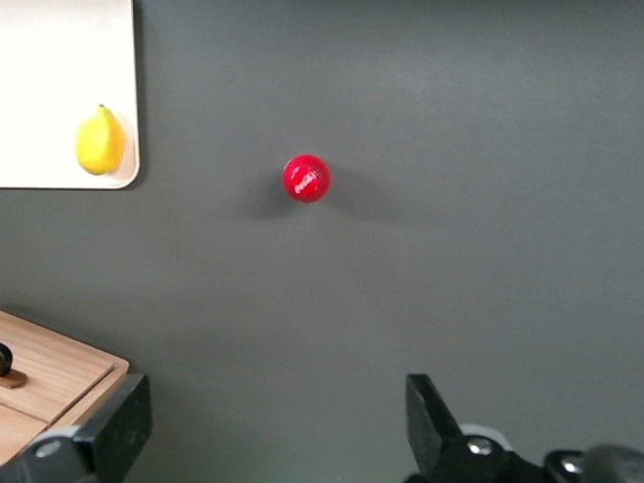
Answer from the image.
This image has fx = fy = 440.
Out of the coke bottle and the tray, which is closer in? The coke bottle.
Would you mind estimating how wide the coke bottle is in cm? Approx. 5.2cm.
